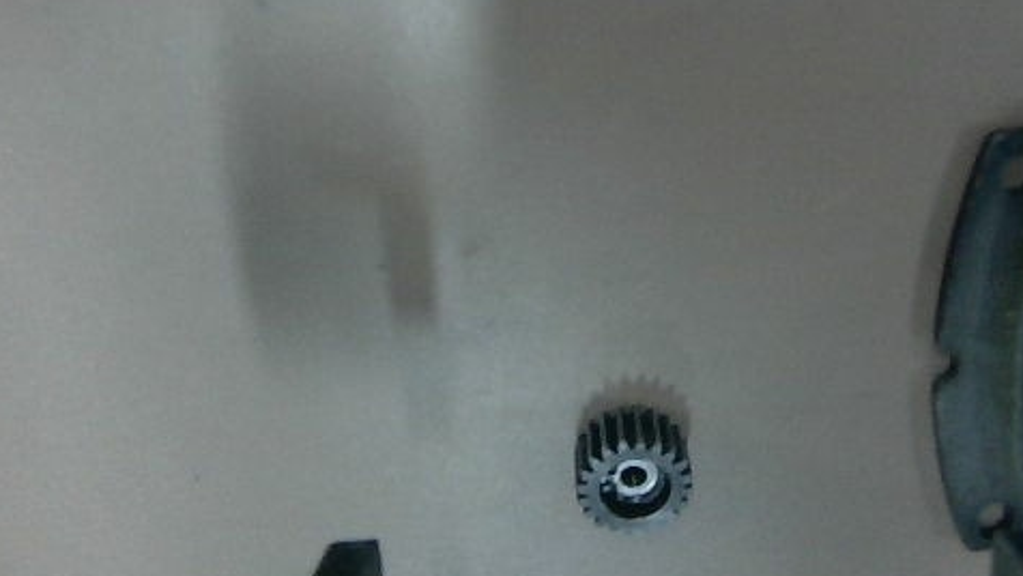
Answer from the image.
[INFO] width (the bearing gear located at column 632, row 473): 21 mm
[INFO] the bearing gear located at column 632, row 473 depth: 188 mm
